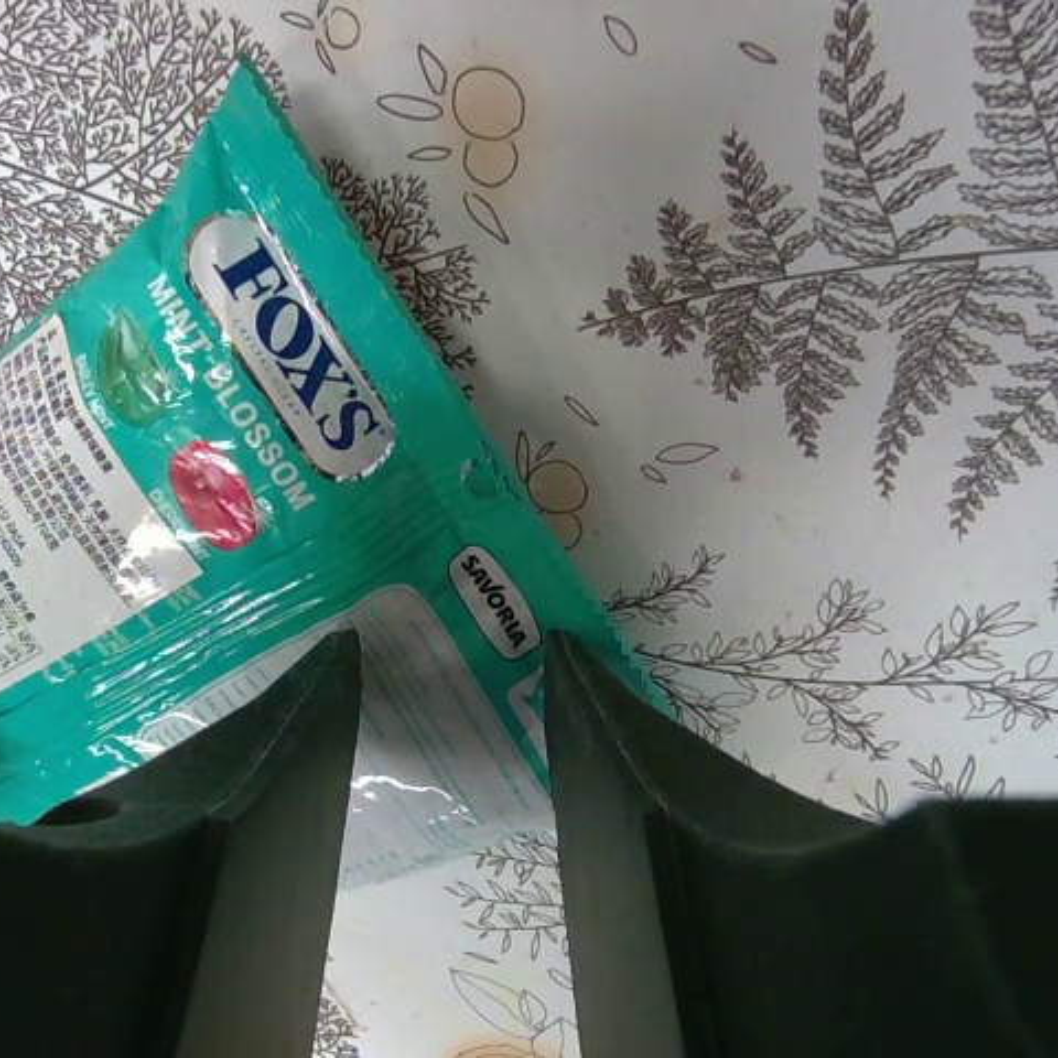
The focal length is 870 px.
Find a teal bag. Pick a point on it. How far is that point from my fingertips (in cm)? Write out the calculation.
Where the fingertips would meet: at (451, 650), depth ≈ 14.9 cm
Teal bag: at (225, 461), depth ≈ 13.1 cm
Ahead = object depth - fingertip depth = 13.1 - 14.9 = -1.8 cm
Right of the fingertips ≈ -3.4 cm
Down from the fingertips ≈ -3.1 cm
Distance = sqrt(ahead^2 + right^2 + down^2) = sqrt((-1.8)^2 + (-3.4)^2 + (-3.1)^2) = 4.9 cm
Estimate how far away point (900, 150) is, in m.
0.11
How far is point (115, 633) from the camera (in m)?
0.14
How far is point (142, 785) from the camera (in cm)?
8.1
